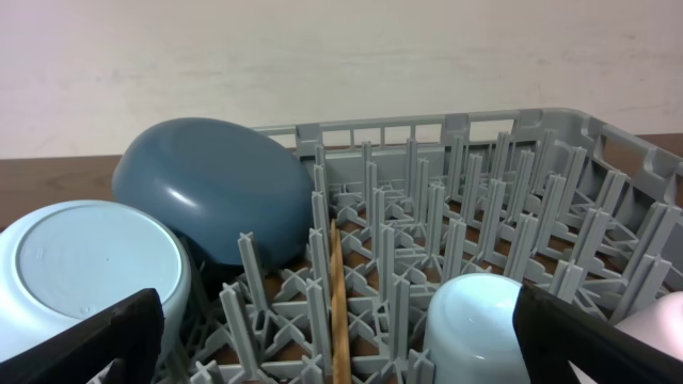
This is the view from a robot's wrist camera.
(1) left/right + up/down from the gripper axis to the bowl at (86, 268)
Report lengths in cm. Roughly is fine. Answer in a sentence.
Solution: The sideways and vertical offset from the gripper's axis to the bowl at (86, 268) is 14 centimetres left and 4 centimetres down.
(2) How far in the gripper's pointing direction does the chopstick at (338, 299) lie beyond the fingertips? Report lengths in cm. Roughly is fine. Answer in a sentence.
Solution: Looking down the gripper's axis, the fingertips are behind the chopstick at (338, 299) by 15 centimetres.
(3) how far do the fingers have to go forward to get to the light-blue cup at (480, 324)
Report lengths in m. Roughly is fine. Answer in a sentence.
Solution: Measured along the approach axis, the fingertips are short of the light-blue cup at (480, 324) by 0.05 metres.
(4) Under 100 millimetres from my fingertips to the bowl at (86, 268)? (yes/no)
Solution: no
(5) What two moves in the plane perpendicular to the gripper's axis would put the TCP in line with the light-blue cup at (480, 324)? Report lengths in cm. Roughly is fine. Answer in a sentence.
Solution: In the gripper's own frame, pointing the fingers straight at the light-blue cup at (480, 324) calls for a shift of 7 centimetres right and 5 centimetres down.
